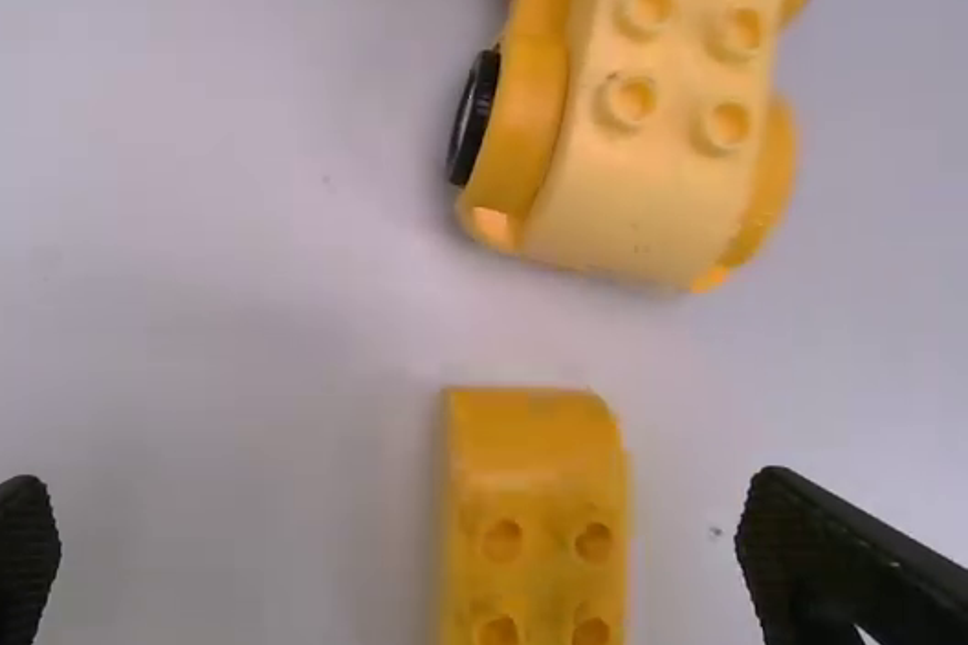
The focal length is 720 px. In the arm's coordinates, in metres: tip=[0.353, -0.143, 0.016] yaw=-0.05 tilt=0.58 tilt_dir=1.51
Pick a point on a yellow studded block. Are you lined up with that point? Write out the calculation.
Yellow studded block: at (635, 158)
Spot straight below the gripper: (398, 452)
Gap right in the image ≈ 0.038 m
Gap up in the image ≈ 0.051 m
Image right, in the arm's axes = (cos(yaw), sin(yaw)) = (cos(-0.05), sin(-0.05)) = (0.999, -0.050)
Image up, in the arm's axes = (-sin(yaw), cos(yaw)) = (0.050, 0.999)
Move = gap right · image right + gap up · image up = 0.038 · (0.999, -0.050) + 0.051 · (0.050, 0.999) = (0.041, 0.049) m
New position = tip + move = (0.353, -0.143) + (0.041, 0.049) = (0.394, -0.094) m
Distance to move = √(0.041² + 0.049²) = 0.064 m
Lined up (within 0.02 m)? 0.064 ≥ 0.02, so no
